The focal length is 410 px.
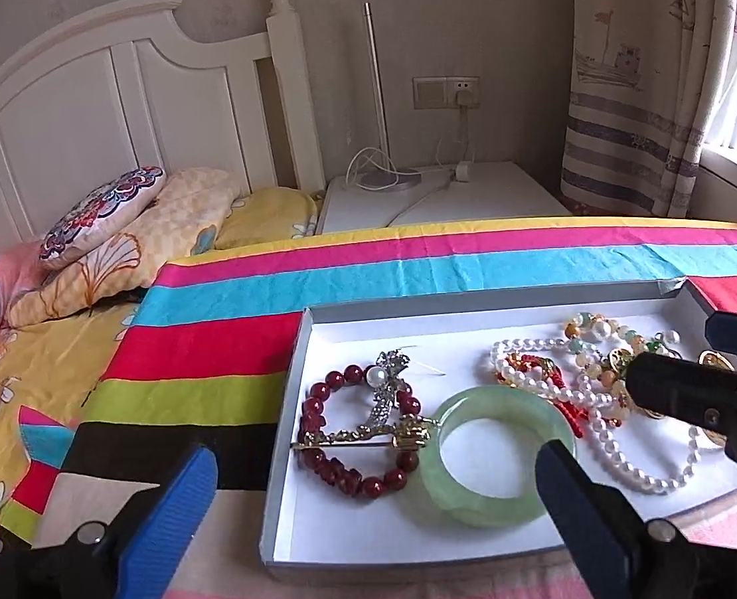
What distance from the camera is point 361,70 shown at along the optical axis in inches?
36.67

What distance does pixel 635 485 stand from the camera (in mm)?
158

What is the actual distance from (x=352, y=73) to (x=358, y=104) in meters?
0.09

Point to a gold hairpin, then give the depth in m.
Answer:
(358, 437), 0.201 m

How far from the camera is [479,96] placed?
969 millimetres

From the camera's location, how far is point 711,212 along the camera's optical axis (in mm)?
512

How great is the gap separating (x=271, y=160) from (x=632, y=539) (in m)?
1.10

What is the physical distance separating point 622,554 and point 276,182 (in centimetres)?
112.0

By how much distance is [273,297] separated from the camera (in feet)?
1.13

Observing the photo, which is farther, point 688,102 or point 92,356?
point 92,356

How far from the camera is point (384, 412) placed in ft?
0.69

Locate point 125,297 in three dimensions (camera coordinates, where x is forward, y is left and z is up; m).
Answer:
(0.732, 0.494, 0.013)

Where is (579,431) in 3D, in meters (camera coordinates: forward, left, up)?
(0.183, -0.109, -0.066)

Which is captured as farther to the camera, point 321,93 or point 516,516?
point 321,93

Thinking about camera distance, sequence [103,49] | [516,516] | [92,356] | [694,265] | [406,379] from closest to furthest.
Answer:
[516,516]
[406,379]
[694,265]
[92,356]
[103,49]

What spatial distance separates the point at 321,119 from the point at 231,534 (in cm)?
101.7

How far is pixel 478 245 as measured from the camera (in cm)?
37.6

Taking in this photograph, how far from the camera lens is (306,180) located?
1050 mm
